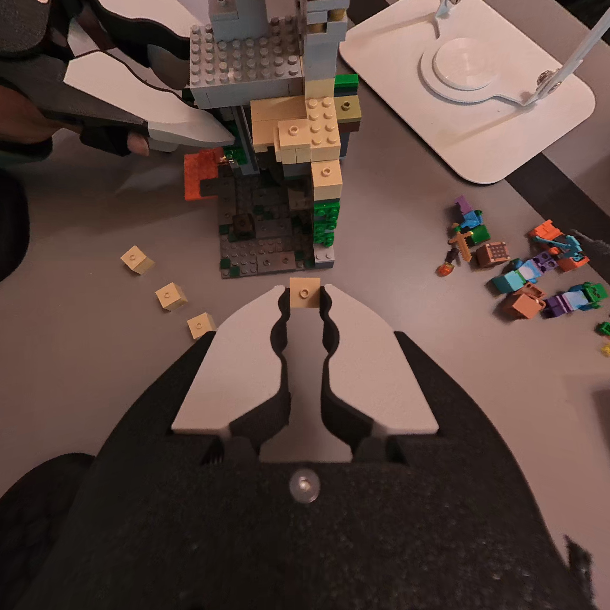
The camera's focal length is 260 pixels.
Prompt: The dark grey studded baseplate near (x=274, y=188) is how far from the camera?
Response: 23.5 cm

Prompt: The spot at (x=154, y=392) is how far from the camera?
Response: 7.2 cm

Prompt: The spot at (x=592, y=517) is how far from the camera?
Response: 17.9 cm

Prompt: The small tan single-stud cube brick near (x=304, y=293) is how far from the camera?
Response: 13.6 cm

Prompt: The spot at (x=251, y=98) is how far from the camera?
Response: 15.4 cm

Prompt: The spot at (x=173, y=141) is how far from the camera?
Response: 17.4 cm

